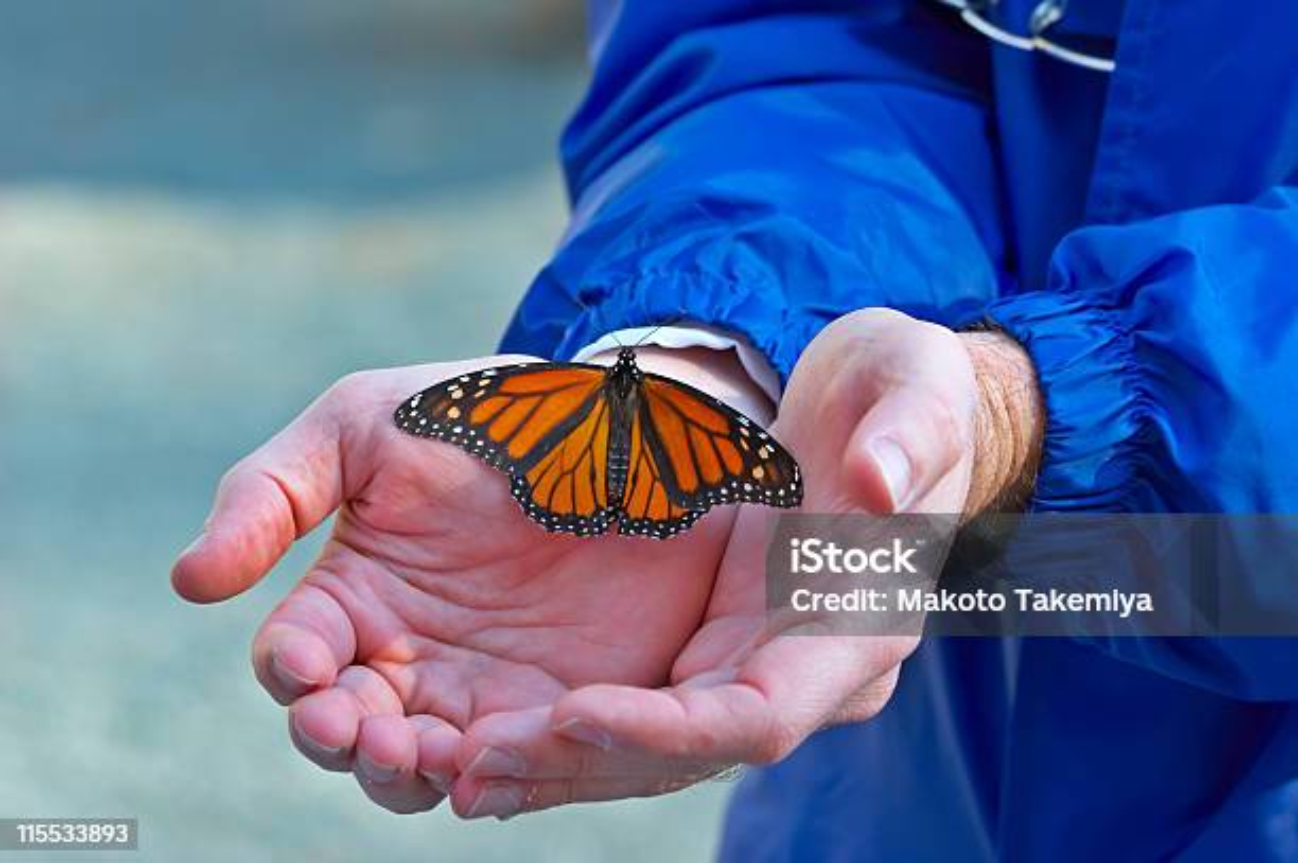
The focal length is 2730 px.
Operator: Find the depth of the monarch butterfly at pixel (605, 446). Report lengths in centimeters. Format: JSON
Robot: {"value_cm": 64.6}
